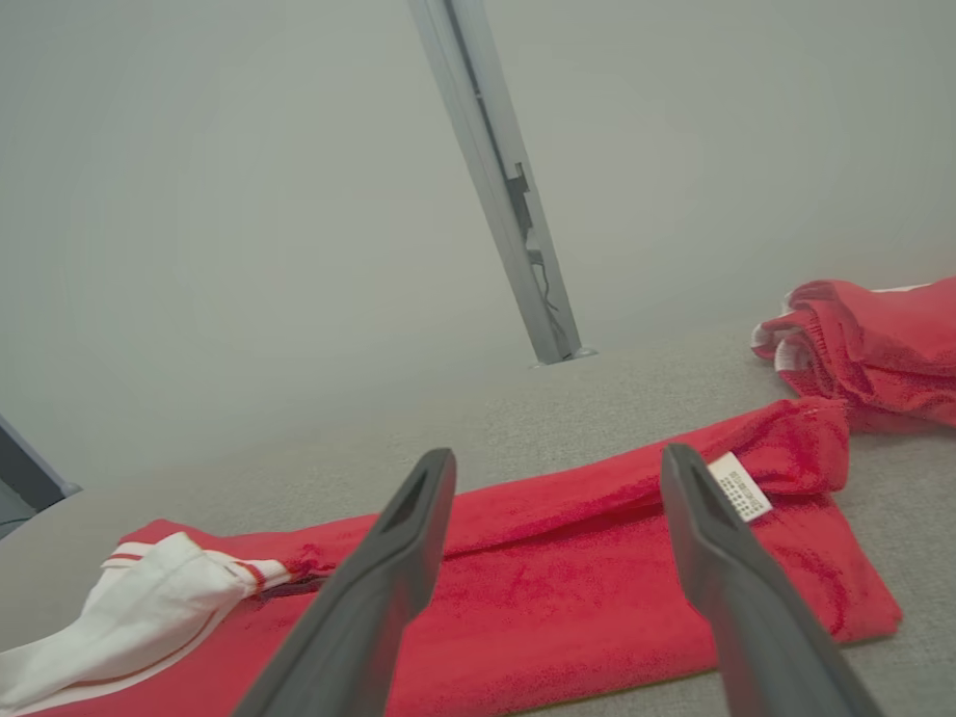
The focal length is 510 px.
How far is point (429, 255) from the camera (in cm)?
67.2
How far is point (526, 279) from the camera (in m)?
0.683
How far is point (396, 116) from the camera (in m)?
0.593
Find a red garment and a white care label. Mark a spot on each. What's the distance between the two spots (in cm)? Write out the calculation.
Red garment: at (558, 621), depth ≈ 20.5 cm
White care label: at (743, 484), depth ≈ 21.6 cm
Offset across the image ≈ 9.5 cm
Depth offset = 21.6 − 20.5 = 1.1 cm
Total distance = √(offset across the image² + depth offset²) = √(9.5² + 1.1²) = 9.6 cm
